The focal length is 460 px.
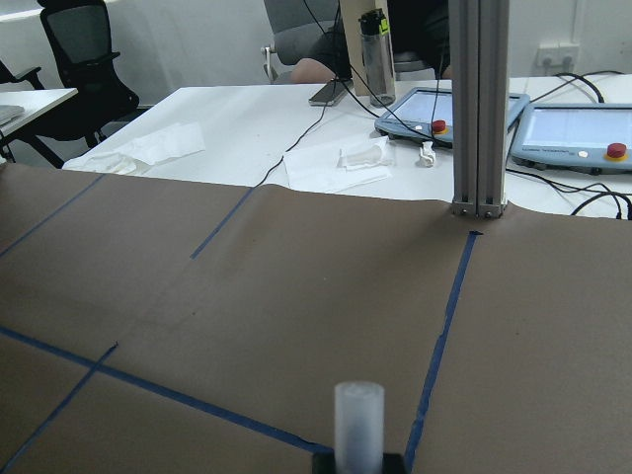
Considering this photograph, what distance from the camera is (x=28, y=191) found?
3.421ft

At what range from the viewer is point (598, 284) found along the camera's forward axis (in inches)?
20.35

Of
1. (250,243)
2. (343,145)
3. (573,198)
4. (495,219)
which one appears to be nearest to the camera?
(495,219)

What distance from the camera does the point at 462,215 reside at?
65.1 cm

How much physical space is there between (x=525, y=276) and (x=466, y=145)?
176mm

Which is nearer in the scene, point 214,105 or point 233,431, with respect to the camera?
point 233,431

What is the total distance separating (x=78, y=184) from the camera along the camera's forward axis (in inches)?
39.88

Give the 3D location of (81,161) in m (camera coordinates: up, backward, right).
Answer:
(0.211, -1.304, -0.673)

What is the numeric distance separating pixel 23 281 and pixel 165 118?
34.20 inches

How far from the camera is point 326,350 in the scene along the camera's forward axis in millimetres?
527

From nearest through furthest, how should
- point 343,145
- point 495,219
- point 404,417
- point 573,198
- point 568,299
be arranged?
point 404,417, point 568,299, point 495,219, point 573,198, point 343,145

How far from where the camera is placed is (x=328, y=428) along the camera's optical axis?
1.491 ft

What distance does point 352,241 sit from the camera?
0.665m

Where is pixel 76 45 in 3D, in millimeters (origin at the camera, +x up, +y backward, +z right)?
(1170, -2808, -1484)

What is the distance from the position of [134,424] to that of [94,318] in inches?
8.29

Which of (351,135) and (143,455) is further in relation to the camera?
(351,135)

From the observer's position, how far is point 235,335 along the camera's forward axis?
0.573 meters

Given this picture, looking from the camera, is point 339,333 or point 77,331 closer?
point 339,333

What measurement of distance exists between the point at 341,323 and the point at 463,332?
14.1cm

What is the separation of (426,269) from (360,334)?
12.9cm

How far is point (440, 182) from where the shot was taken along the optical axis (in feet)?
2.961

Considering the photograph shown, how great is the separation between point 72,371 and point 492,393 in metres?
0.504

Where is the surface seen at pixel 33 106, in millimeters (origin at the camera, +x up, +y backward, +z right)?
(548, -1928, -1204)
